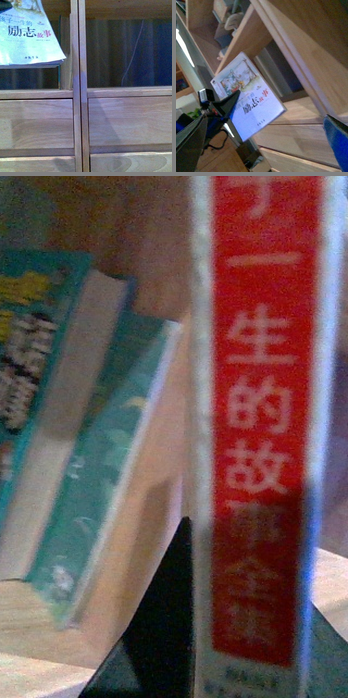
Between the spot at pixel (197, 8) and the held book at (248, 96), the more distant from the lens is the spot at pixel (197, 8).
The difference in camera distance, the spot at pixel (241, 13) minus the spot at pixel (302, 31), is 20.5 centimeters.
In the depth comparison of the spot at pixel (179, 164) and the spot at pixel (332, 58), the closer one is the spot at pixel (179, 164).
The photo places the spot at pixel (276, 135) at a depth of 59.3 centimeters.
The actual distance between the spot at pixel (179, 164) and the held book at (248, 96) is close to 30.6 centimeters.
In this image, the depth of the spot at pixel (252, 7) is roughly 35.2 centimeters.
